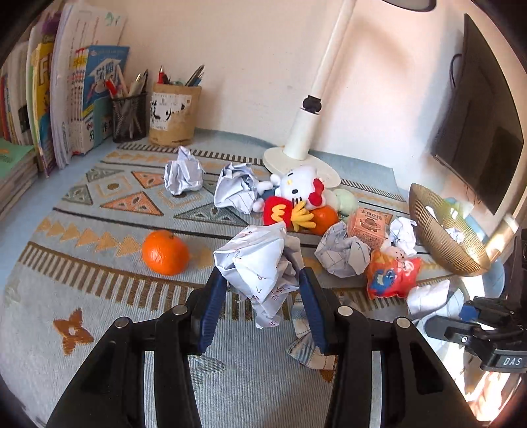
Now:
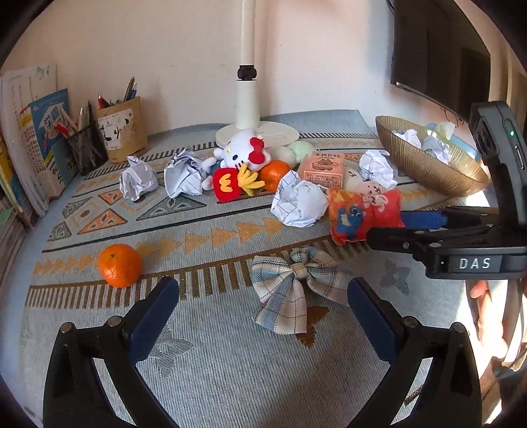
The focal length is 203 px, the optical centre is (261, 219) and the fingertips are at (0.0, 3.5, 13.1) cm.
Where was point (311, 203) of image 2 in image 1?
[358, 259]
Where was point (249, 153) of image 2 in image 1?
[310, 193]
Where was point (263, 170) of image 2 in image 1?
[315, 211]
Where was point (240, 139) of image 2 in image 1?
[304, 175]
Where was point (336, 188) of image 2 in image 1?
[378, 250]
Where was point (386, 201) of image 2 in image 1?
[412, 268]
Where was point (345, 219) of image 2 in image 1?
[380, 279]
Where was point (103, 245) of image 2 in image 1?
[132, 231]
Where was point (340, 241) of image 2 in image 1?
[371, 296]
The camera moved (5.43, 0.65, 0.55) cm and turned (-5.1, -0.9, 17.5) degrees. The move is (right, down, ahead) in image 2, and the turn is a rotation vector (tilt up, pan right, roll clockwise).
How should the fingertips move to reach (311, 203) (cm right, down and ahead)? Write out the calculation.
Match in image 1: (358, 259)
Lens distortion: too large to triangulate
Estimated depth ≈ 17.6 cm
Right of the camera ≈ 4.5 cm
Down from the camera ≈ -1.5 cm
Offset = (right, down, depth) − fingertips = (4.5, -1.5, 17.6) − (0.0, 3.5, 13.1) = (4.5, -5.0, 4.5) cm
Is that point where the fingertips would close? no
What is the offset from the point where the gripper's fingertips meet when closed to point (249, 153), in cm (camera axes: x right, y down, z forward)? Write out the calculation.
Match in image 1: (310, 193)
Lens distortion: small
Without the rotation = (310, 193) rotated by (5.1, 0.9, -17.5) degrees = (301, 160)
Disparity in x = 301 − 249 = 52 px
Pixels from centre = 301 − 261 = 40 px
Depth = (focal length × move right − pixels from centre × move ahead) / disparity = (203 × 5.43 − 40 × 0.55) / 52 = (1102.29 − 22) / 52 = 1080.29 / 52 = 20.8 cm
Right of the camera ≈ -1.3 cm
Down from the camera ≈ -7.1 cm
Offset = (right, down, depth) − fingertips = (-1.3, -7.1, 20.8) − (0.0, 3.5, 13.1) = (-1.3, -10.6, 7.7) cm
Is that point where the fingertips would close? no
